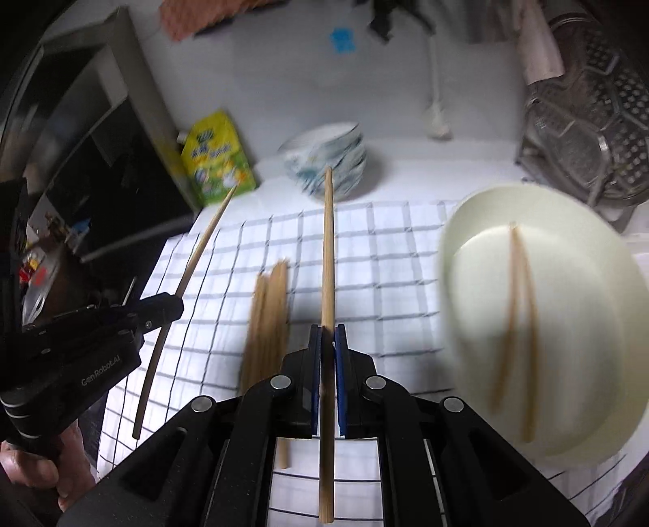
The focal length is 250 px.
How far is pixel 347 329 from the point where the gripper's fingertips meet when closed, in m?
0.113

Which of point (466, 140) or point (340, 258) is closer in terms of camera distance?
point (340, 258)

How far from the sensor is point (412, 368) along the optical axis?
0.202 meters

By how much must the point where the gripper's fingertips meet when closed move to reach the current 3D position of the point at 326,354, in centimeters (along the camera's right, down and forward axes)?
(-0.1, 0.0, -1.7)

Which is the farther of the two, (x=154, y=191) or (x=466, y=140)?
(x=154, y=191)

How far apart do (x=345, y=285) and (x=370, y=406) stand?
0.202m

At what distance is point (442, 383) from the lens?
0.613 ft

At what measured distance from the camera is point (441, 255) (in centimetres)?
18.3

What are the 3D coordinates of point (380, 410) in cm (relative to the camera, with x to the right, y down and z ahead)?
(1.7, 4.2, 6.9)

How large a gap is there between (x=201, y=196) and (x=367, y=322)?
41.6cm

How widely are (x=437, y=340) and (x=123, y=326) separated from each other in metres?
0.243

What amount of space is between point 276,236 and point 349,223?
0.100 m

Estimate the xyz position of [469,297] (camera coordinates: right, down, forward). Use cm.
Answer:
(13.4, 2.0, 20.4)

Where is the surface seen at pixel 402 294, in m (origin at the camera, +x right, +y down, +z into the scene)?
(0.080, 0.019, 0.249)

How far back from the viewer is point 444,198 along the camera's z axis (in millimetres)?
330

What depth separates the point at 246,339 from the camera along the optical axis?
0.838ft

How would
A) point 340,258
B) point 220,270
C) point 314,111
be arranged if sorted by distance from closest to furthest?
point 340,258, point 220,270, point 314,111

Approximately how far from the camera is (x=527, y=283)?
19.3cm

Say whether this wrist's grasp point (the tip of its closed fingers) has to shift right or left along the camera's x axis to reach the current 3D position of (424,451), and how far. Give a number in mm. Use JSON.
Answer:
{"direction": "right", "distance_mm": 24}

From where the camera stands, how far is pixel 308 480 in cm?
15.7

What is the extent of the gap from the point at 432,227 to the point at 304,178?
0.590 ft

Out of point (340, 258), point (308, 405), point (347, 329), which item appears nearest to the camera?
point (308, 405)

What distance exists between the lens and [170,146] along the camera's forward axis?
1.160 ft

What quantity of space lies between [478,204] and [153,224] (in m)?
0.601

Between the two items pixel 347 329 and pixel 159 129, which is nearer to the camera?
pixel 347 329

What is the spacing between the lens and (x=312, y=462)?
0.167 m

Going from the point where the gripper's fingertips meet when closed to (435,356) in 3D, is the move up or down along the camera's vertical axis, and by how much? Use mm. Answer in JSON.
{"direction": "down", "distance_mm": 36}
